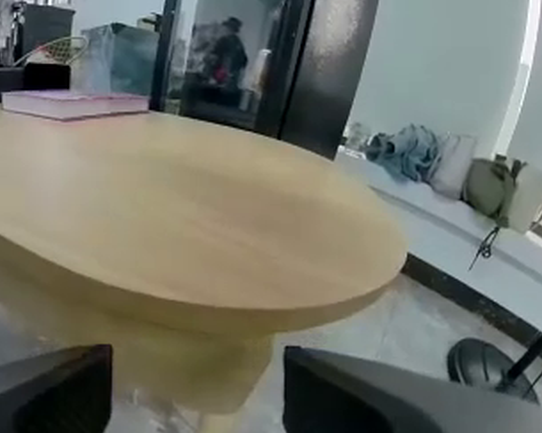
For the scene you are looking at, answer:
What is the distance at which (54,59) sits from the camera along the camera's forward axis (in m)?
1.448

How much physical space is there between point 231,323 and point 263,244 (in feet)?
0.180

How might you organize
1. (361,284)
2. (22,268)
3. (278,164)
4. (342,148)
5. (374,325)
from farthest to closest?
(342,148) > (374,325) > (278,164) > (361,284) > (22,268)

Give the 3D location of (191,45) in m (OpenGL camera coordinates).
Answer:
(-0.181, 0.440, -0.593)

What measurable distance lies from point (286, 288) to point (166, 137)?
10.89 inches

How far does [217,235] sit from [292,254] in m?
0.040

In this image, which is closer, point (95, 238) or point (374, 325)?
point (95, 238)

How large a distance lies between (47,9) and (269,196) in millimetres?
3019

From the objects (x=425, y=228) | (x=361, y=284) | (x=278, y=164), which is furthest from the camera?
(x=425, y=228)

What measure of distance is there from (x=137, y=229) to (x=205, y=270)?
0.041m

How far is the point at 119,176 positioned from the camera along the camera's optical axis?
16.8 cm

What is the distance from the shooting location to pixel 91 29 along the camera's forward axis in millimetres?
1145

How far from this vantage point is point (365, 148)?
1.246m

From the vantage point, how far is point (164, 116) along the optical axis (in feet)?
1.588

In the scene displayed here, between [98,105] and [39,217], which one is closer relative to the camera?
[39,217]

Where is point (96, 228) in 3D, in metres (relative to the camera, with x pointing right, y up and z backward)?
(-0.080, -0.006, -0.107)

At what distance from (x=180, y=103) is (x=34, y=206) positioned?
0.659 m

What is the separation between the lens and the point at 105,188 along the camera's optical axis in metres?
0.144

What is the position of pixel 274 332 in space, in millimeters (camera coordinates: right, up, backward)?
(3, -47, -107)

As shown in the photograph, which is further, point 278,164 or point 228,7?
point 228,7

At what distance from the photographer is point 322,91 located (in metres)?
0.639

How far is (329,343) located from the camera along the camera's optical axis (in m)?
0.708

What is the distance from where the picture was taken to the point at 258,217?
0.567 feet
